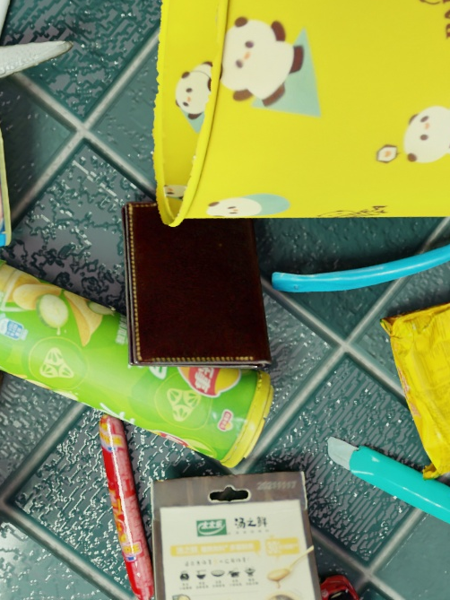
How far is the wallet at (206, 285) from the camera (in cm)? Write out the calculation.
Edge pixels: (152, 202), (152, 365)
Physical size ≈ 11.1 cm
Apparent size = 365 − 202 = 163 px
Focal length ≈ 820 px
Distance from the camera = focal length × physical size ÷ apparent size = 820 × 11.1 ÷ 163 = 55.8 cm
